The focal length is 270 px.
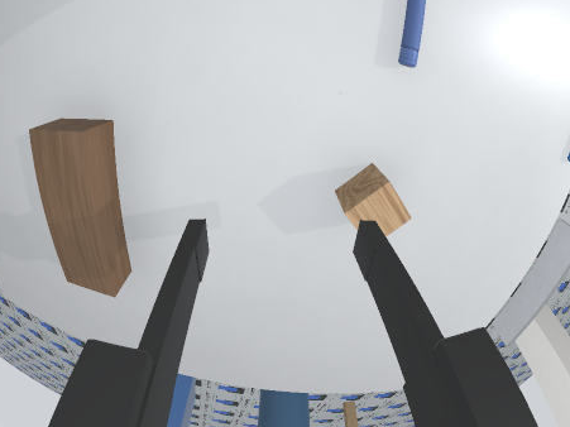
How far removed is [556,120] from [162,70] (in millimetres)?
274

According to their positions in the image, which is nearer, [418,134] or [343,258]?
[418,134]

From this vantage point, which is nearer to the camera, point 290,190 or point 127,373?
point 127,373

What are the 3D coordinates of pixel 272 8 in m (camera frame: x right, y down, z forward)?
(-0.004, -0.096, 0.104)

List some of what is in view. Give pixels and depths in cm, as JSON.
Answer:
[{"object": "block", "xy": [372, 201], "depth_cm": 12.6}]

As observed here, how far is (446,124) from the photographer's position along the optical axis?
13.3 centimetres

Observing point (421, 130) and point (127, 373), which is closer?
point (127, 373)

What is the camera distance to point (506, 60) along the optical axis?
0.11 meters

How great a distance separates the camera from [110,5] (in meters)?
0.09

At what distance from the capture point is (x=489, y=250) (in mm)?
181

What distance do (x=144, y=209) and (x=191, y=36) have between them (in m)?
0.11

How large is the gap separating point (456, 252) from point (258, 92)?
0.18 m

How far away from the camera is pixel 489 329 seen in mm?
1480

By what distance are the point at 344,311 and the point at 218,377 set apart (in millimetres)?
165

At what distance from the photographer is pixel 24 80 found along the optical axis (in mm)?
106

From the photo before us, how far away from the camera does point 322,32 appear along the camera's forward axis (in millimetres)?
110

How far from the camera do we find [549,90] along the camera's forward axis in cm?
11.8

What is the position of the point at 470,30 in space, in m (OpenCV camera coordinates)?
(0.109, -0.097, 0.105)
